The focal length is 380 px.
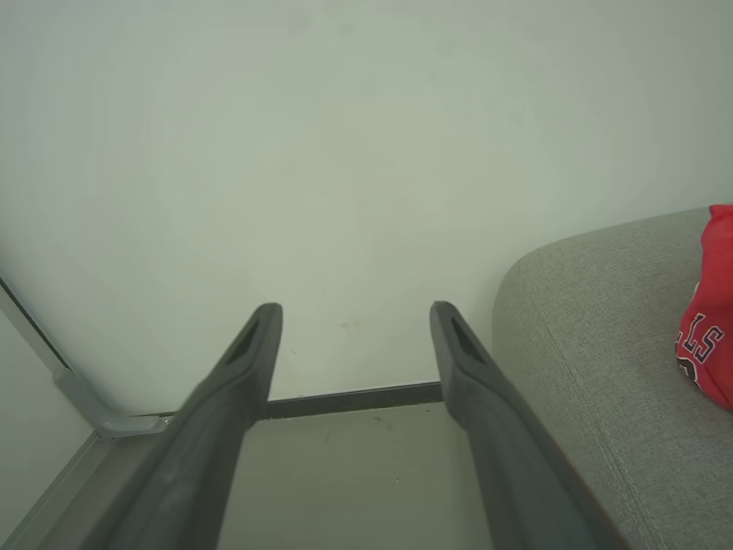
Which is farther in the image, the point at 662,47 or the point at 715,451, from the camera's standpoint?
the point at 662,47

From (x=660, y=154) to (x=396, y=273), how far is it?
15.07 inches

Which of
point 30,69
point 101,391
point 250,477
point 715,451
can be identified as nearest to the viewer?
point 715,451

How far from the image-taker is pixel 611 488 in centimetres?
21.5

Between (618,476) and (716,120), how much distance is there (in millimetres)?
472

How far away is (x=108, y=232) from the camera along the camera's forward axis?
2.123ft

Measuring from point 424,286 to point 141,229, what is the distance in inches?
19.07

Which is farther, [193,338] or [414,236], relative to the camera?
[193,338]

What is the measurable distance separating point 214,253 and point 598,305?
56.3 centimetres

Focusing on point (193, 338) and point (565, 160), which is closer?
point (565, 160)

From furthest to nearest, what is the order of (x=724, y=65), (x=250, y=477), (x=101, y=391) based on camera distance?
(x=101, y=391), (x=250, y=477), (x=724, y=65)

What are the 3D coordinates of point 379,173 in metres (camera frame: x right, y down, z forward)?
(0.019, -0.144, 0.539)

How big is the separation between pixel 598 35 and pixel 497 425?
20.68 inches

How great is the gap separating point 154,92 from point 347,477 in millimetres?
669

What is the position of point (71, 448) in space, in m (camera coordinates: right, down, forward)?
(-0.634, 0.372, 0.764)

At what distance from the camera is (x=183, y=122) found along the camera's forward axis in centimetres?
54.4

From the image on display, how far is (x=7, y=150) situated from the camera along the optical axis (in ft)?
1.968

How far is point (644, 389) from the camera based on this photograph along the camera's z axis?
24.2 centimetres

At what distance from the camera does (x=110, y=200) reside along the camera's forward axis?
2.031 feet

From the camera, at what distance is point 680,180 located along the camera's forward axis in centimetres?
48.1

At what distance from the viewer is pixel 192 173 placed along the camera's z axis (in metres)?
0.579

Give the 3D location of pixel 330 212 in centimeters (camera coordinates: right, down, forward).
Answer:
(-5.4, -9.4, 57.6)

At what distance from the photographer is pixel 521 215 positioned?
53.5 cm
